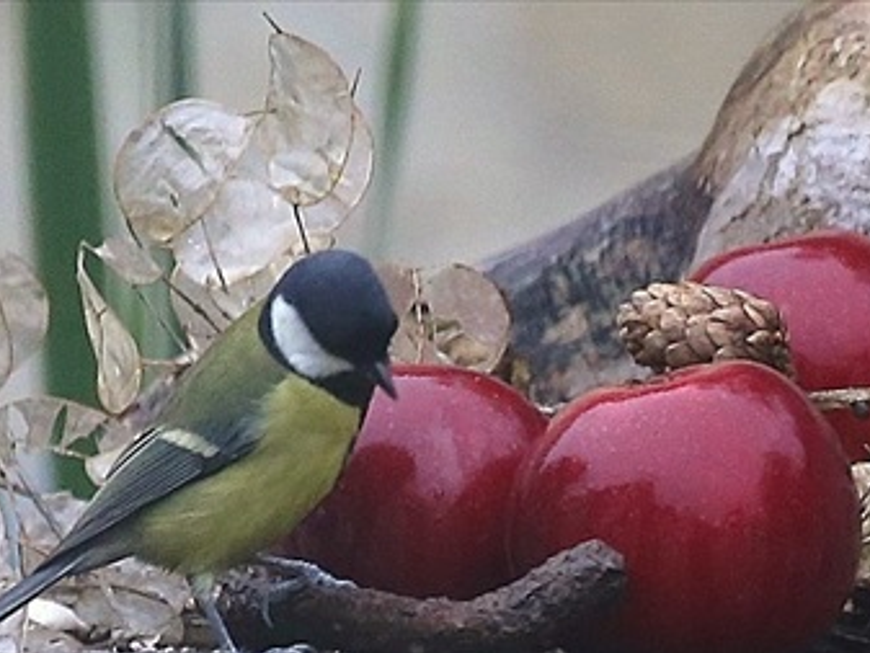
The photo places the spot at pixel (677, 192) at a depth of 103.3 cm.
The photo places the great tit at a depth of 77.9 cm.
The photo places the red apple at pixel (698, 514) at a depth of 73.3 cm.
